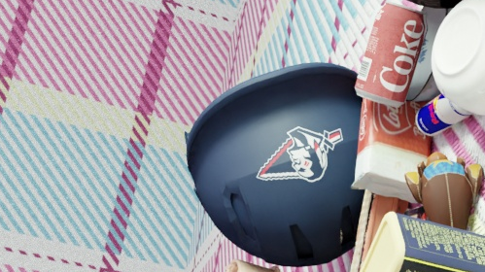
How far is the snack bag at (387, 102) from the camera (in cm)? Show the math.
Edges: (394, 4), (389, 197)
Physical size ≈ 21.0 cm
Apparent size = √((394 - 389)² + (197 - 4)²) = 193 px
Focal length ≈ 890 px
Distance from the camera = focal length · physical size / apparent size = 890 · 21.0 / 193 = 96.8 cm
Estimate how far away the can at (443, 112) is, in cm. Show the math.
Edges: (416, 125), (471, 114)
Physical size ≈ 5.5 cm
Apparent size = √((471 - 416)² + (125 - 114)²) = 56 px
Distance from the camera = focal length · physical size / apparent size = 890 · 5.5 / 56 = 87.4 cm
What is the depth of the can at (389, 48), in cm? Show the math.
Edges: (405, 6), (376, 102)
Physical size ≈ 10.1 cm
Apparent size = √((405 - 376)² + (102 - 6)²) = 100 px
Distance from the camera = focal length · physical size / apparent size = 890 · 10.1 / 100 = 89.9 cm
